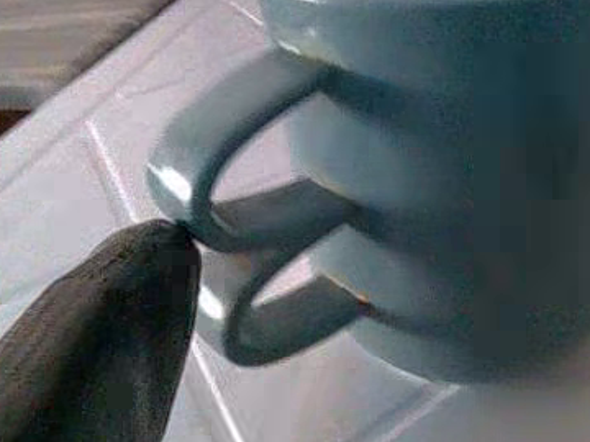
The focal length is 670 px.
Please compute the straight-line distance between the surface at (548, 228) and the surface at (400, 313). Give it in centimetres.
4cm
Please compute the straight-line distance between the surface at (371, 69) and the surface at (505, 238). Give it in centimetres.
4cm
Please compute the straight-line distance between the surface at (394, 369) and the surface at (520, 59).
(1) 4cm
(2) 9cm
2
Please compute the straight-line distance between the surface at (241, 311) and the upright teal mug near (502, 128).
(1) 5cm
(2) 11cm
(3) 8cm
1
please estimate depth for the upright teal mug near (502, 128)
(1) 21cm
(2) 10cm
(3) 93cm
(4) 44cm
2
Please identify which of the surface at (394, 369) and the surface at (548, 228) is nearest the camera.
(1) the surface at (394, 369)
(2) the surface at (548, 228)
2
